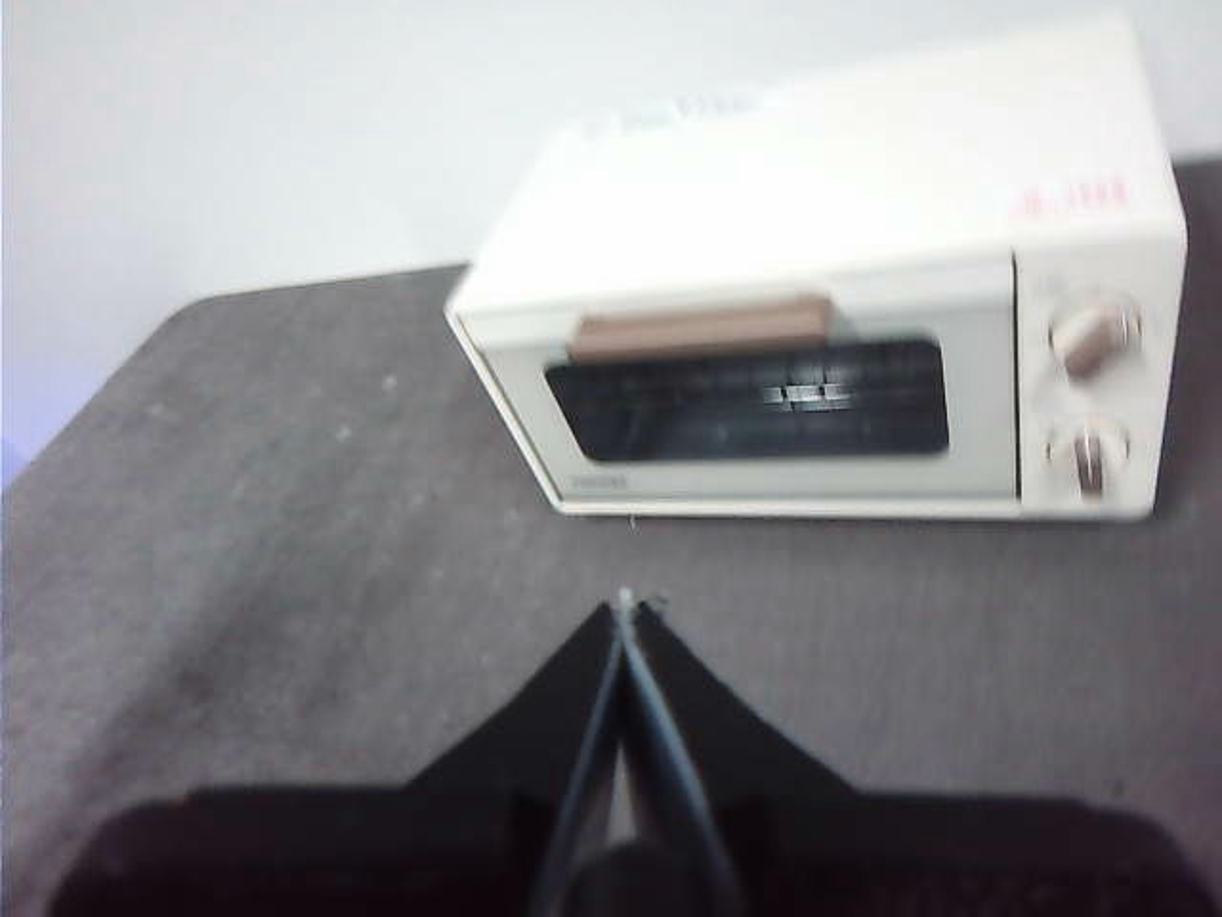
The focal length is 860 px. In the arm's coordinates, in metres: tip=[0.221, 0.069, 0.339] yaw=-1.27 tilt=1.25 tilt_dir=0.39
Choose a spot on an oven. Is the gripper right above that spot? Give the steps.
Oven: at (839, 318)
Spot straight below the gripper: below the picture
Offset right in the picture ~ 0.073 m
Offset up in the picture ~ 0.281 m
Picture right, in the arm's axes = (cos(yaw), sin(yaw)) = (cos(-1.27), sin(-1.27)) = (0.296, -0.955)
Picture up, in the arm's axes = (-sin(yaw), cos(yaw)) = (0.955, 0.296)
Move = offset right * picture right + offset up * picture up = 0.073 * (0.296, -0.955) + 0.281 * (0.955, 0.296) = (0.290, 0.013) m
Goal = tip + move = (0.221, 0.069) + (0.290, 0.013) = (0.511, 0.082) m
Distance to move = sqrt(0.290**2 + 0.013**2) = 0.290 m
Lined up (within 0.02 m)? 0.290 >= 0.02, so no
